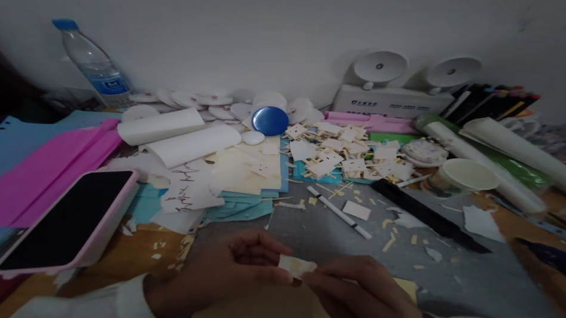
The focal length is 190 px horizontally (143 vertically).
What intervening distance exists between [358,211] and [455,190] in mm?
153

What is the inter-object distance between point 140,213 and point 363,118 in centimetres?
50.5

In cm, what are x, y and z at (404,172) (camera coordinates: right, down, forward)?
(22.8, 3.4, 36.4)

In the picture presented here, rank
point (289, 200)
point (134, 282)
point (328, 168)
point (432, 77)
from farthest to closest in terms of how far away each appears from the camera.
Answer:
point (432, 77)
point (328, 168)
point (289, 200)
point (134, 282)

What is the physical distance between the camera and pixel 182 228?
267 millimetres

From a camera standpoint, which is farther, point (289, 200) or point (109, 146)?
point (109, 146)

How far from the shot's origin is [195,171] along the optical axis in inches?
12.73

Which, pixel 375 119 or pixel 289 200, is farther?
pixel 375 119

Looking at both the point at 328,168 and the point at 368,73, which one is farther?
the point at 368,73

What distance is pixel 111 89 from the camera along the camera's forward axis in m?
0.41

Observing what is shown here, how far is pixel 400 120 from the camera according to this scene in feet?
1.50

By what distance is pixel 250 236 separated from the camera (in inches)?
8.17

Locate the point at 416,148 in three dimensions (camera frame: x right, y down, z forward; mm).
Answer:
(267, -29, 392)

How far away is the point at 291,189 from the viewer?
335 mm

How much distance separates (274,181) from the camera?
1.068 ft

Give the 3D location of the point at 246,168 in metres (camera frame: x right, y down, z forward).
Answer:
(-0.065, 0.023, 0.340)

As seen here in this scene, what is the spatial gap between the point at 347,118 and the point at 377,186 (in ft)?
0.75

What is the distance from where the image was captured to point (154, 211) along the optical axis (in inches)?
11.15

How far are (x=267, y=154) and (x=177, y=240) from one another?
0.23 meters

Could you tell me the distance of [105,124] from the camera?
0.39m

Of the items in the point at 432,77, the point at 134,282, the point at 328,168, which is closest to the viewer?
the point at 134,282

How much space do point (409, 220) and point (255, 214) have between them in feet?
0.78

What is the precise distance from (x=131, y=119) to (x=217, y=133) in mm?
203
